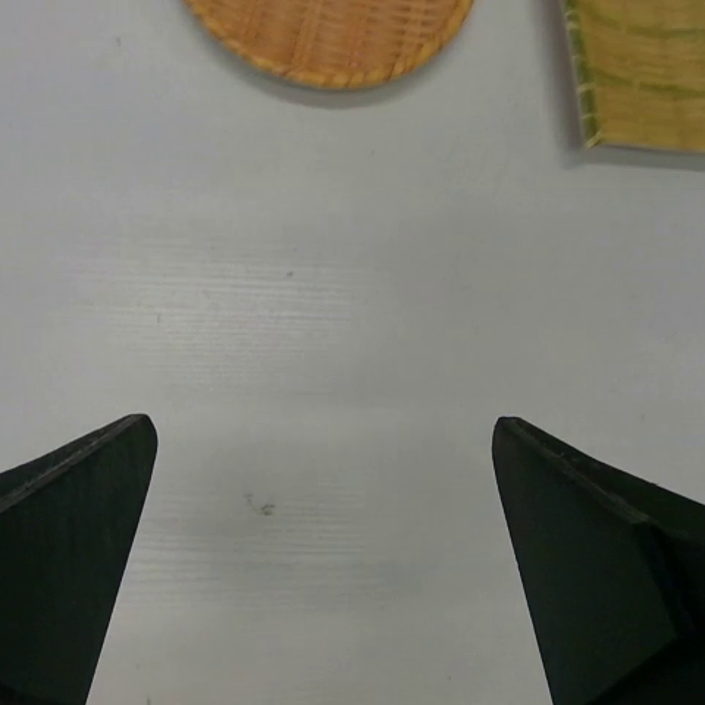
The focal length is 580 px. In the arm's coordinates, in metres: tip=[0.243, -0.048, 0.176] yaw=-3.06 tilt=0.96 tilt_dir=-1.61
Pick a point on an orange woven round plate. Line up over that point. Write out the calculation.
Orange woven round plate: pixel (313, 43)
Where the gripper would land: (285, 411)
Offset right in the image ≈ 0.011 m
Offset up in the image ≈ 0.200 m
Image right, in the arm's axes = (cos(yaw), sin(yaw)) = (cos(-3.06), sin(-3.06)) = (-0.997, -0.082)
Image up, in the arm's axes = (-sin(yaw), cos(yaw)) = (0.082, -0.997)
Move = offset right × image right + offset up × image up = 0.011 × (-0.997, -0.082) + 0.200 × (0.082, -0.997) = (0.005, -0.200) m
Target = tip + move = (0.243, -0.048) + (0.005, -0.200) = (0.248, -0.248) m
Length of the move = √(0.005² + (-0.200)²) = 0.200 m
Lined up already (within 0.02 m)? 0.200 ≥ 0.02, so no
